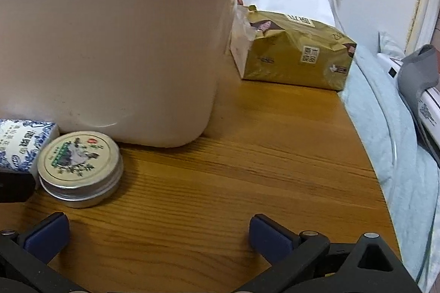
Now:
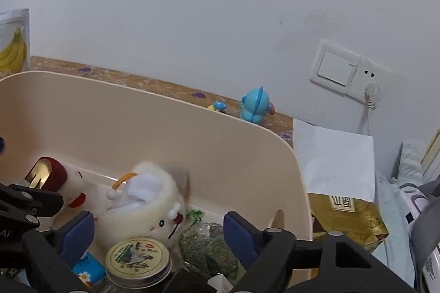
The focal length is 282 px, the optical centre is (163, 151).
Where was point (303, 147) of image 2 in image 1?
out of view
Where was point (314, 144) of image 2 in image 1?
out of view
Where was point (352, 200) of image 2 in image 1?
[311, 20]
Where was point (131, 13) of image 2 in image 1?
out of view
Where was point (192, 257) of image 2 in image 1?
hidden
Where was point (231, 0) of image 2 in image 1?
out of view
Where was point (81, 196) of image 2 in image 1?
hidden
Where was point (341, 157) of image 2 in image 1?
out of view
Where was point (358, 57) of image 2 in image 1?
out of view
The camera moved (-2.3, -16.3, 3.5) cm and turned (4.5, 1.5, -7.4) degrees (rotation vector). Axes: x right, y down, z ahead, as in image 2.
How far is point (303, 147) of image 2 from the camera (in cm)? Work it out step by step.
Match in image 1: out of view, so can't triangulate
Depth ≈ 27.6 cm
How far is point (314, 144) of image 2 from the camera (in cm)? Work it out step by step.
Match in image 1: out of view, so can't triangulate
Depth ≈ 27.9 cm
